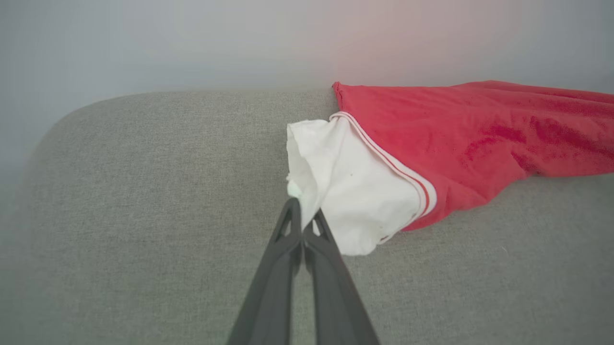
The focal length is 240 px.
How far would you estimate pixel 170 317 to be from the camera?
0.545 feet

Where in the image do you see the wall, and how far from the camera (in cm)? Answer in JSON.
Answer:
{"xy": [192, 43], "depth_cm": 34.4}

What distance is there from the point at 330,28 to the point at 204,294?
1.181 feet

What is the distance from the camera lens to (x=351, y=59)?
0.390m

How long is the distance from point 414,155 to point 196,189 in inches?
7.91

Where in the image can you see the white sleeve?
[345, 191]

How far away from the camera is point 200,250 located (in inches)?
7.38

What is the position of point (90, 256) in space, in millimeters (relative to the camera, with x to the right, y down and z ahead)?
(-176, 75, 186)

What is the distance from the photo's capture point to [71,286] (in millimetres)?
176

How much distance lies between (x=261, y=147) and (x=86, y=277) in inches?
7.03

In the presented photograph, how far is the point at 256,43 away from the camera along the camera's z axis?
353 millimetres

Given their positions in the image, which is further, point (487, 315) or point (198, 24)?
point (198, 24)

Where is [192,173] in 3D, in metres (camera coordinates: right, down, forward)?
(-0.106, 0.007, 0.220)

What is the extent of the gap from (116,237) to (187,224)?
61mm

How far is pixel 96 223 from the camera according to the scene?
0.653 feet

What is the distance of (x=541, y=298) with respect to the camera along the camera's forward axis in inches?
6.85

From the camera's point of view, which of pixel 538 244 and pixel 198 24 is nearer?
pixel 538 244

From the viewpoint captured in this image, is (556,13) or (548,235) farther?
(556,13)

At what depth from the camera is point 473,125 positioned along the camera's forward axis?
0.239 metres
